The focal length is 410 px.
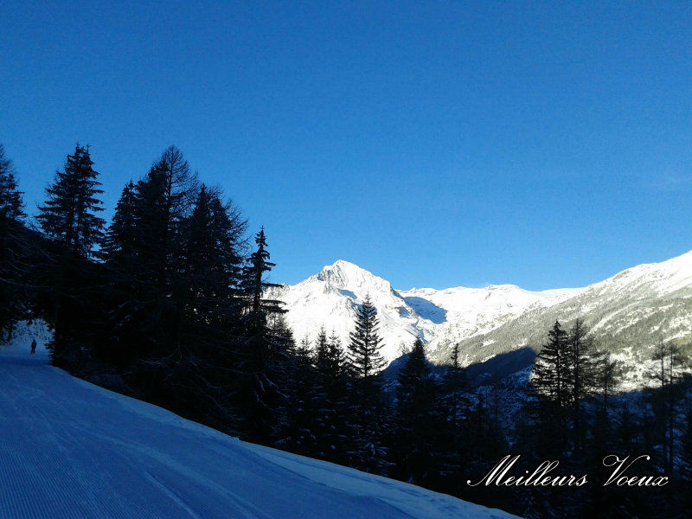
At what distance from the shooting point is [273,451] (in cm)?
688

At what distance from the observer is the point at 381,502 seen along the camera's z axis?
459cm

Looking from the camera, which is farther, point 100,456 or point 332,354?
point 332,354

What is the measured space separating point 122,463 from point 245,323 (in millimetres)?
17519

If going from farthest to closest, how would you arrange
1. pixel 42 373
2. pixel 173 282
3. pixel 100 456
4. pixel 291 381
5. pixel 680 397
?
pixel 680 397, pixel 291 381, pixel 173 282, pixel 42 373, pixel 100 456

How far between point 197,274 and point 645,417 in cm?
3353

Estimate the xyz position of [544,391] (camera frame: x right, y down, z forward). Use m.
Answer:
(12.96, 8.61, 26.80)

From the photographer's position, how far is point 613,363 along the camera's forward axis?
31.8 meters

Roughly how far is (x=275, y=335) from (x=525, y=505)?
1928 centimetres

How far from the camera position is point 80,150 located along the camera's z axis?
74.6ft

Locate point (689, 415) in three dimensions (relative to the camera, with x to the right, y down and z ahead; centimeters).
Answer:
(1855, 842, 2214)

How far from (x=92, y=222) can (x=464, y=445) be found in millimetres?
27767

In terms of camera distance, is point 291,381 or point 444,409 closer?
point 291,381

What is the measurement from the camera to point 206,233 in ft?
62.6

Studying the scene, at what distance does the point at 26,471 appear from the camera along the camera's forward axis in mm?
4180

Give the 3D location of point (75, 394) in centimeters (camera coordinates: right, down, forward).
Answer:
(-640, 320, 971)

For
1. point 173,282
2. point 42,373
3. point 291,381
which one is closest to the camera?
point 42,373

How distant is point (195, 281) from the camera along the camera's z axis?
1812 cm

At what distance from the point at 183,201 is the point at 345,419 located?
50.2 feet

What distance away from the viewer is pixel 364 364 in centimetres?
3500

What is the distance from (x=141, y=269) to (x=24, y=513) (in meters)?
16.9

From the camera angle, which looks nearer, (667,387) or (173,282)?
(173,282)

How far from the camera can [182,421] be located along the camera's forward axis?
818cm
